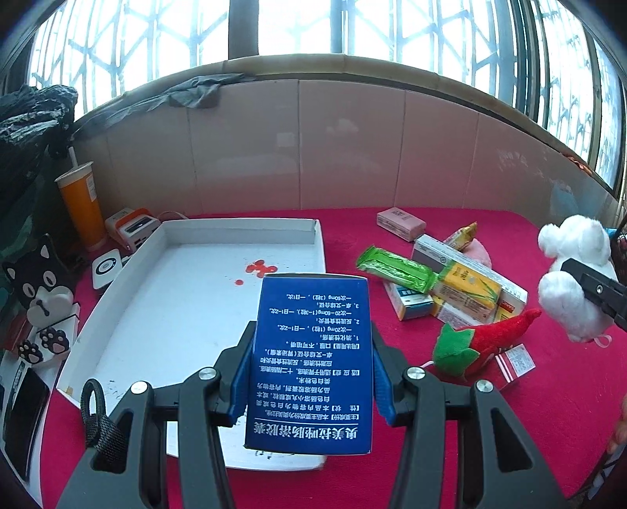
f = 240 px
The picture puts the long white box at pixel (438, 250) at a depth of 27 cm.
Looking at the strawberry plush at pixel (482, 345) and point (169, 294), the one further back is point (169, 294).
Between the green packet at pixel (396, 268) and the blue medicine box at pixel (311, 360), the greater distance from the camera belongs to the green packet.
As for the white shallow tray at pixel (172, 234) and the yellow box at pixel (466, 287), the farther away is the white shallow tray.
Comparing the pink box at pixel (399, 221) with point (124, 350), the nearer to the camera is point (124, 350).
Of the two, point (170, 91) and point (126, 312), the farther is point (170, 91).
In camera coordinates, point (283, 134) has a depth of 36 cm.
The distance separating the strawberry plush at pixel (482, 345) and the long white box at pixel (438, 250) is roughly 14 cm.
